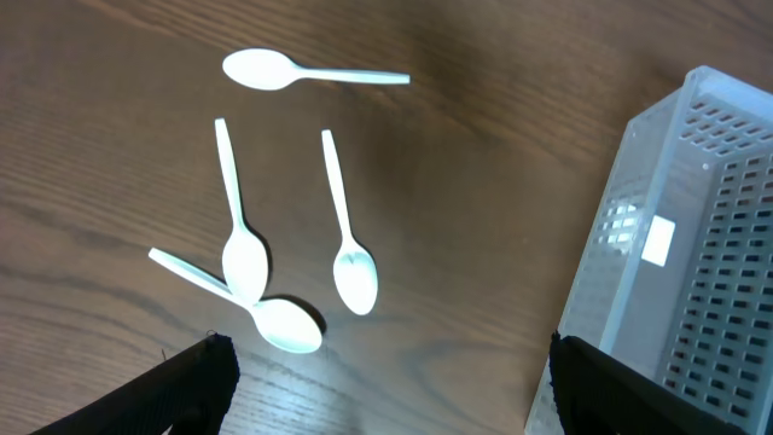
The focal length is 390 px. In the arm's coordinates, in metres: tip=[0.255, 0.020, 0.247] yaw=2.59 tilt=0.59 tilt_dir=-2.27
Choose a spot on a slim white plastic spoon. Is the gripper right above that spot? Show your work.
Slim white plastic spoon: at (288, 328)
Spot straight below the gripper: (360, 290)
Gap right in the image ~ -0.061 m
Gap up in the image ~ -0.032 m
Image right, in the arm's axes = (cos(yaw), sin(yaw)) = (cos(2.59), sin(2.59)) = (-0.852, 0.524)
Image up, in the arm's axes = (-sin(yaw), cos(yaw)) = (-0.524, -0.852)
Move = gap right * image right + gap up * image up = -0.061 * (-0.852, 0.524) + (-0.032) * (-0.524, -0.852) = (0.069, -0.005) m
Target = tip + move = (0.255, 0.020) + (0.069, -0.005) = (0.324, 0.015) m
Length of the move = sqrt(0.069**2 + (-0.005)**2) = 0.069 m
Lined up (within 0.02 m)? 0.069 >= 0.02, so no
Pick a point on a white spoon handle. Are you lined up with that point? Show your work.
White spoon handle: at (221, 131)
Spot straight below the gripper: (360, 290)
Gap right in the image ~ -0.128 m
Gap up in the image ~ 0.142 m
Image right, in the arm's axes = (cos(yaw), sin(yaw)) = (cos(2.59), sin(2.59)) = (-0.852, 0.524)
Image up, in the arm's axes = (-sin(yaw), cos(yaw)) = (-0.524, -0.852)
Move = gap right * image right + gap up * image up = -0.128 * (-0.852, 0.524) + 0.142 * (-0.524, -0.852) = (0.035, -0.188) m
Target = tip + move = (0.255, 0.020) + (0.035, -0.188) = (0.290, -0.168) m
Length of the move = sqrt(0.035**2 + (-0.188)**2) = 0.191 m
Lined up (within 0.02 m)? 0.191 >= 0.02, so no
